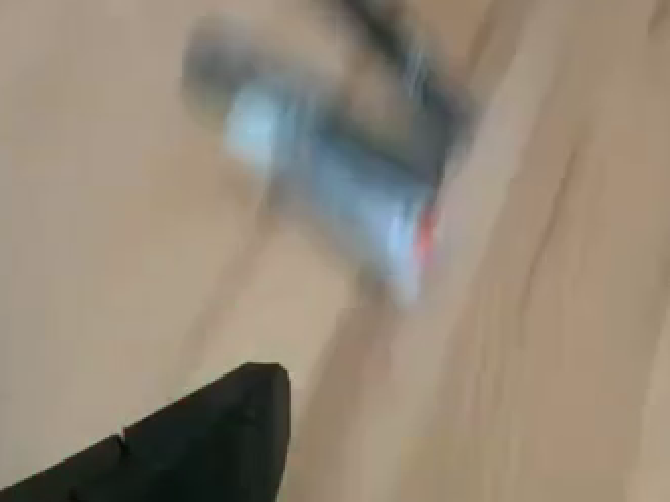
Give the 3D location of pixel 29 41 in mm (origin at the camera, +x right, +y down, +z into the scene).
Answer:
(-123, -86, 291)

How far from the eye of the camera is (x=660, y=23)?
0.37 metres

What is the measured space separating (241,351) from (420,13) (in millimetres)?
196

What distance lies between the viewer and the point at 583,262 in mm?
305

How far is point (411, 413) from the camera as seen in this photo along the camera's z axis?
0.27m

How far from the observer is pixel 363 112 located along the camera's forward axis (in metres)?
0.31

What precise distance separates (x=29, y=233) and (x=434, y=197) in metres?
0.16

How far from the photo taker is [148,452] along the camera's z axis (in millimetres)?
74

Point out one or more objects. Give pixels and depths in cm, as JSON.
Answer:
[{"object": "tube", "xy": [324, 181], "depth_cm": 29.4}]

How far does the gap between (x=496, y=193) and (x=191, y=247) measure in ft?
0.46

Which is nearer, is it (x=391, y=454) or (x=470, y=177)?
(x=391, y=454)

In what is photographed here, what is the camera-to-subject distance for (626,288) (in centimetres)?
30.5

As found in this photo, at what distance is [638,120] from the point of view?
13.54 inches

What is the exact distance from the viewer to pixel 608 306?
300mm

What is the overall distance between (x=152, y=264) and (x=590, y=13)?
278mm

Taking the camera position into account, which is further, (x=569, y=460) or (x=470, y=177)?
(x=470, y=177)

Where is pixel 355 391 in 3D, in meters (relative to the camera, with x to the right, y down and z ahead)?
(0.009, 0.056, 0.264)

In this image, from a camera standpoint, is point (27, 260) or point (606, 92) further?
point (606, 92)
